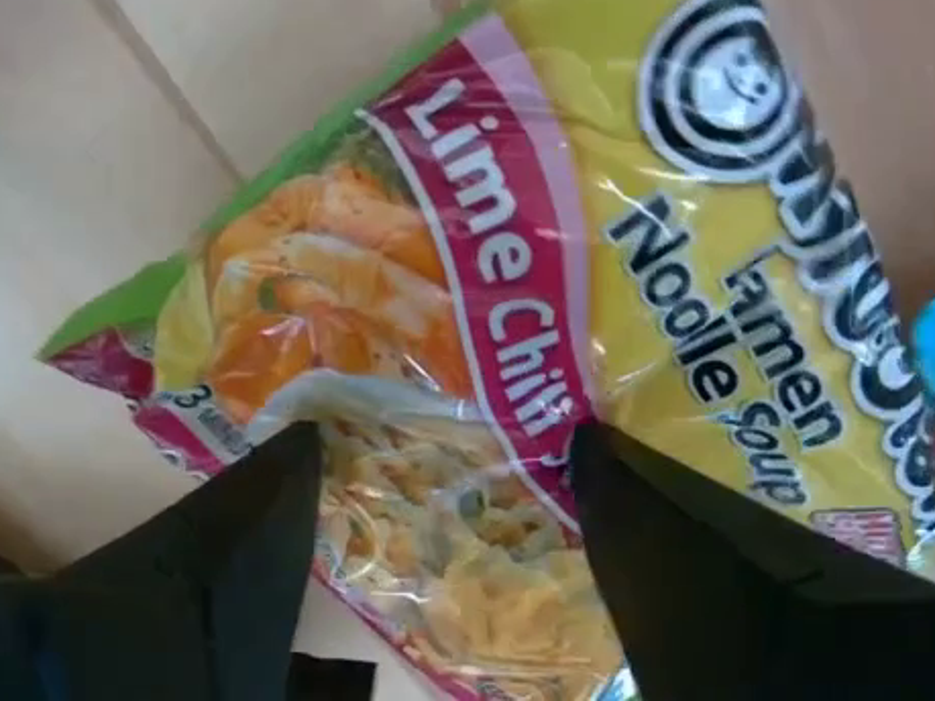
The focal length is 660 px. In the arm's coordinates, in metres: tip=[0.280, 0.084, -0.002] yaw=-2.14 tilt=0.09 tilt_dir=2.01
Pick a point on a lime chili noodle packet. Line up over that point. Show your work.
Lime chili noodle packet: at (542, 355)
Going straight down, the gripper lands at: (453, 451)
Offset right in the picture ≈ 0.012 m
Offset up in the picture ≈ 0.023 m
Picture right, in the arm's axes = (cos(yaw), sin(yaw)) = (cos(-2.14), sin(-2.14)) = (-0.539, -0.842)
Picture up, in the arm's axes = (-sin(yaw), cos(yaw)) = (0.842, -0.539)
Move = offset right × picture right + offset up × picture up = 0.012 × (-0.539, -0.842) + 0.023 × (0.842, -0.539) = (0.013, -0.023) m
New position = tip + move = (0.280, 0.084) + (0.013, -0.023) = (0.293, 0.061) m
Length of the move = √(0.013² + (-0.023)²) = 0.026 m
Lined up to begin with (within 0.02 m)? 0.026 ≥ 0.02, so no
